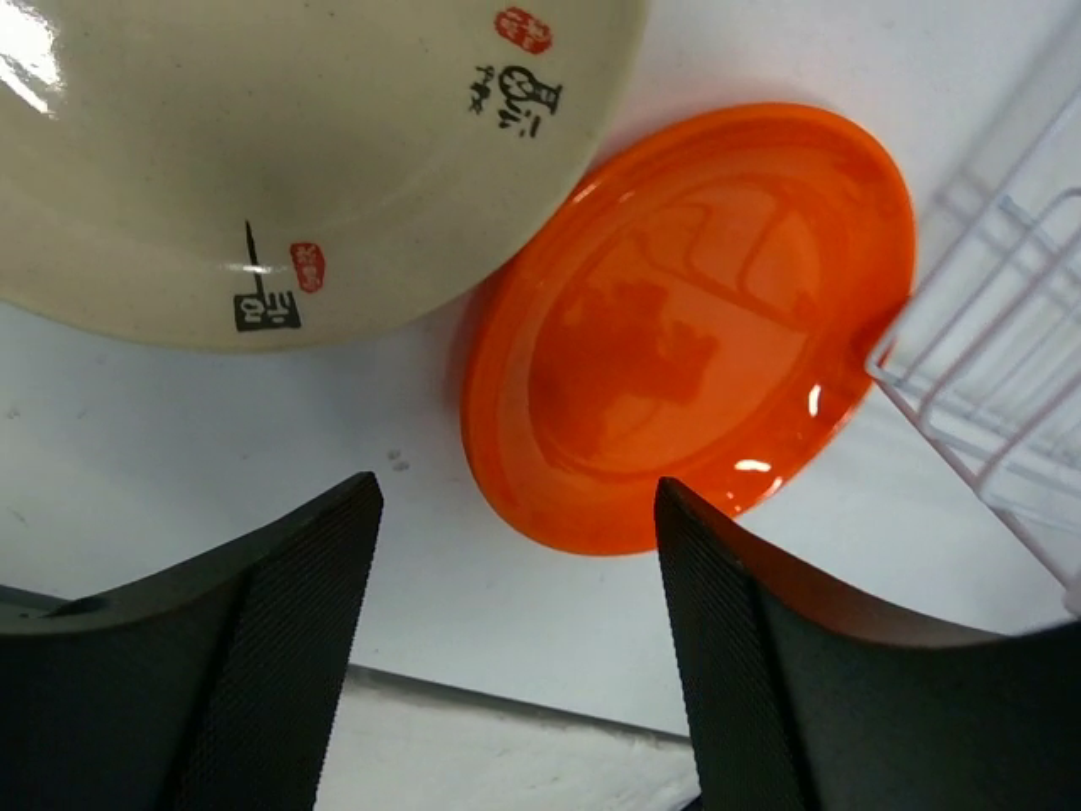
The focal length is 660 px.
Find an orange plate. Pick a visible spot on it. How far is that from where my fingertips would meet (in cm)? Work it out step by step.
Where the fingertips would meet: at (511, 488), depth ≈ 14.9 cm
Orange plate: at (693, 355), depth ≈ 20.2 cm
Ahead = object depth - fingertip depth = 20.2 - 14.9 = 5.3 cm
Right of the fingertips ≈ 5.3 cm
Down from the fingertips ≈ -3.4 cm
Total distance = √(ahead² + right² + down²) = √(5.3² + 5.3² + (-3.4)²) = 8.2 cm
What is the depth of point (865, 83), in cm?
17.3
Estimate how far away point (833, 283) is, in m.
0.202
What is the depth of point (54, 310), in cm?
12.1
